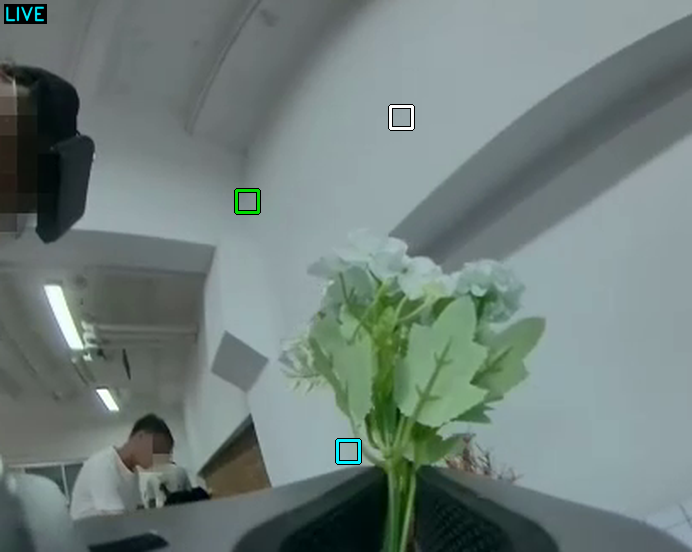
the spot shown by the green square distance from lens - 64.8 inches
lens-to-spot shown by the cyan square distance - 31.9 inches
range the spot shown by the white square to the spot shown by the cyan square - 42.7 inches
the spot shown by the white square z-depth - 25.3 inches
